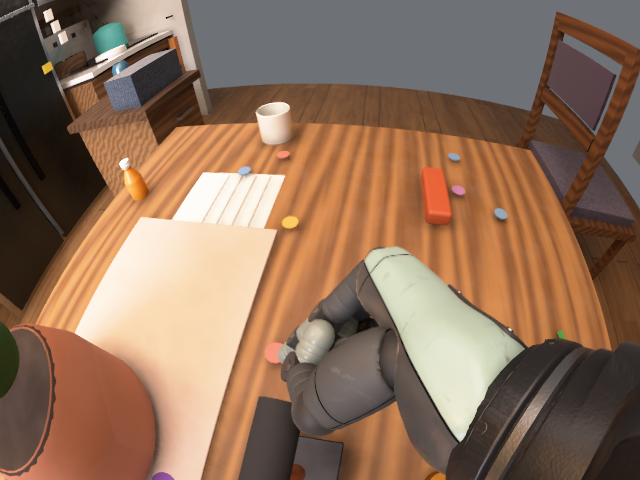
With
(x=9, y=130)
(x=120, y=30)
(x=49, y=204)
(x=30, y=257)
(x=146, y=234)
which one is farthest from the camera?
(x=120, y=30)

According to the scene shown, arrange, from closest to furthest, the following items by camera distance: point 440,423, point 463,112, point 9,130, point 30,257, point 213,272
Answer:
point 440,423 → point 213,272 → point 9,130 → point 30,257 → point 463,112

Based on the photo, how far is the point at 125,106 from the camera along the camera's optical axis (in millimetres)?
1149

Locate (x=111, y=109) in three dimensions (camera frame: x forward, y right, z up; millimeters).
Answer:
(1213, -1100, 688)

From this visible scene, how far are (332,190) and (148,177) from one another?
51.0 centimetres

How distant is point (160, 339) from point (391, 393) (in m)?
0.444

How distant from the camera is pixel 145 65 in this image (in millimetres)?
1093

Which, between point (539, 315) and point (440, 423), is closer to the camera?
point (440, 423)

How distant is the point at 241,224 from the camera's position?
57.8cm

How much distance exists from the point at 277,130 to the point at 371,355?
722 millimetres

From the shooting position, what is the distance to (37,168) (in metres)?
1.231

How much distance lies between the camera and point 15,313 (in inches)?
45.74

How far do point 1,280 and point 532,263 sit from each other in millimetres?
2378

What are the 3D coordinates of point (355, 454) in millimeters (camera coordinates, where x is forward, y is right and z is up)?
(311, 45, -272)

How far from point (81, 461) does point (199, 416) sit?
0.181 meters

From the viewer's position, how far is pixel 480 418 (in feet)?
0.172

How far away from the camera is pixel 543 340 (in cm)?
37.9

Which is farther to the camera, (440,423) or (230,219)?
(230,219)

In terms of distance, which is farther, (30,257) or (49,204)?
(49,204)

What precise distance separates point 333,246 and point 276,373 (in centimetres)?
24.2

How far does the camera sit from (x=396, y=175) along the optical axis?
0.656 m

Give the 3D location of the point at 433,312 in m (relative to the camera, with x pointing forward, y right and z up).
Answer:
(0.087, 0.035, -0.022)

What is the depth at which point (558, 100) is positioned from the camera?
85.1 centimetres
